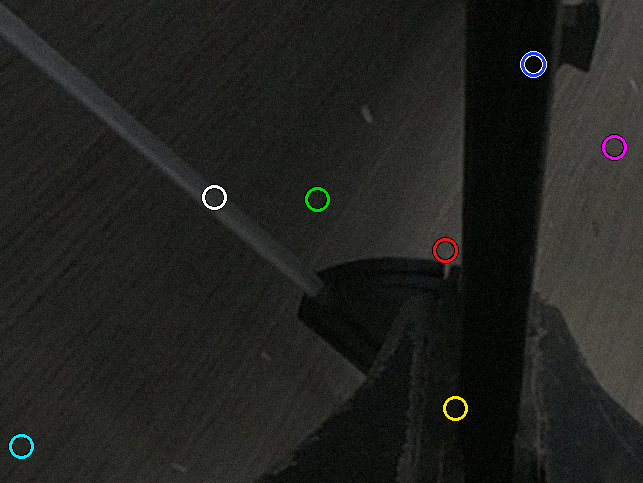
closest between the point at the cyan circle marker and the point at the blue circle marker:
the point at the blue circle marker
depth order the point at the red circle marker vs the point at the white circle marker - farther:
the point at the red circle marker
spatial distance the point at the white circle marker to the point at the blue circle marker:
0.169 m
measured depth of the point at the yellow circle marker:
0.099 m
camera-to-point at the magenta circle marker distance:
0.395 m
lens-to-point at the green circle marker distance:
0.260 m
